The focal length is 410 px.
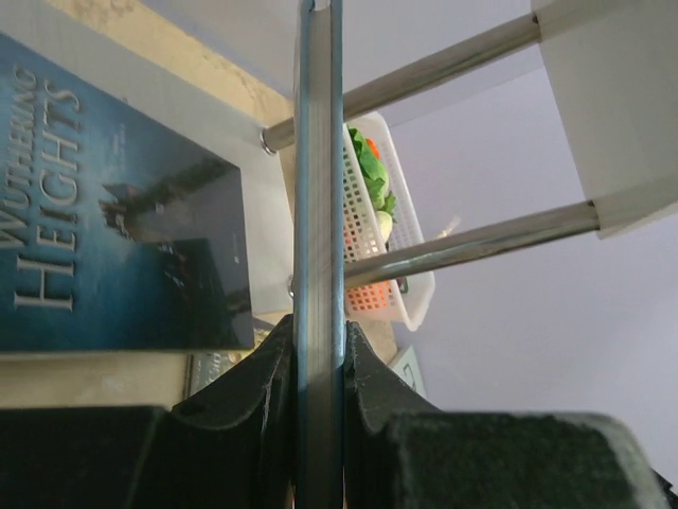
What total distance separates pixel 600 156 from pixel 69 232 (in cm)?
33.2

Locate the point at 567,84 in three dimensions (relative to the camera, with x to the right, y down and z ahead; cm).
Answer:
(17.1, -13.4, 31.5)

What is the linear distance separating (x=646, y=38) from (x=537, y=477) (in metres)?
0.28

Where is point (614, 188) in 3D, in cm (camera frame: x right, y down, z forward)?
(18.4, -4.7, 27.9)

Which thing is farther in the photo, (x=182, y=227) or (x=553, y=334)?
(x=553, y=334)

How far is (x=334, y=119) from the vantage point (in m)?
0.11

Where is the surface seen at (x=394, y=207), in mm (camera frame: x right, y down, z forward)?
(88, -91, 746)

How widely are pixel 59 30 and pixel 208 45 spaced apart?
28.1 centimetres

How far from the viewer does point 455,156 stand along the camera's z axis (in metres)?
0.84

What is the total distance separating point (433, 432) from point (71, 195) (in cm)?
21.9

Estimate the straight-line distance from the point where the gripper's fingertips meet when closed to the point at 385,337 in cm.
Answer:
66.2

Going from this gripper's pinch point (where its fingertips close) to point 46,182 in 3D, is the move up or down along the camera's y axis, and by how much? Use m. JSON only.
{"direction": "up", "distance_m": 0.058}

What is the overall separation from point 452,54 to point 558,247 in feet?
1.79

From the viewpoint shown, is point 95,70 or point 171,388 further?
point 171,388

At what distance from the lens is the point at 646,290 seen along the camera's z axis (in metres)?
0.72

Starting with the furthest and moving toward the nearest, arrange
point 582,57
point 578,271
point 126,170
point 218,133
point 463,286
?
point 463,286 → point 578,271 → point 218,133 → point 582,57 → point 126,170

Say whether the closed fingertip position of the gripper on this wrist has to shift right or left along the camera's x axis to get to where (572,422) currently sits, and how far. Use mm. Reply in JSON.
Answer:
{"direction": "right", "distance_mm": 27}

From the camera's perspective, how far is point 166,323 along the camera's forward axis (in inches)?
9.19

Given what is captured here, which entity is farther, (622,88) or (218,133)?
(218,133)

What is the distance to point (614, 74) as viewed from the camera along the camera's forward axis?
254 millimetres

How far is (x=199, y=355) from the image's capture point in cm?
34.7

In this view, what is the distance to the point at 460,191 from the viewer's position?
0.84m

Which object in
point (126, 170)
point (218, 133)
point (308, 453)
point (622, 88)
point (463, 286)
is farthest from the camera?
point (463, 286)

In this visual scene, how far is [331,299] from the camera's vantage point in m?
0.10

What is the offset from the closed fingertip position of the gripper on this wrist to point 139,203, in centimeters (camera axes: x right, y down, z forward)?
(-10.9, -5.5, 8.5)

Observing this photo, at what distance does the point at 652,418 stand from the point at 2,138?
93.5 cm

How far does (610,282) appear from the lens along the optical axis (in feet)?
2.42
